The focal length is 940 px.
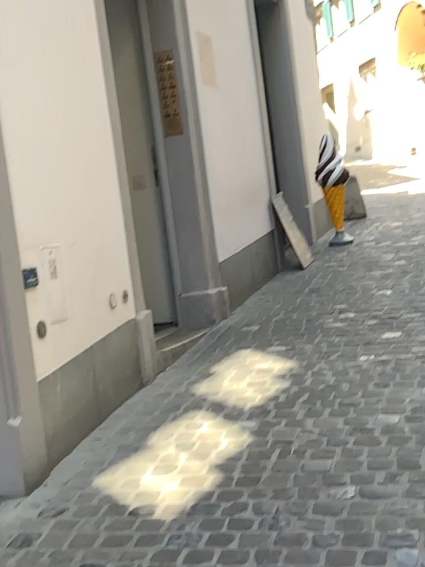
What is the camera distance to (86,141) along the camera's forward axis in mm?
4154

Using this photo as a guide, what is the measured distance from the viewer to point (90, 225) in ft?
13.7

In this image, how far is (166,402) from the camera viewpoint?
4215mm

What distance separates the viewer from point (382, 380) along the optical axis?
4.12m

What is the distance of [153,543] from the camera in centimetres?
284

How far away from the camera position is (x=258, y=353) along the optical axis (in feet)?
15.9

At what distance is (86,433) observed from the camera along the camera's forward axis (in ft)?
13.0

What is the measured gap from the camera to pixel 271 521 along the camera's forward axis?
2.88m
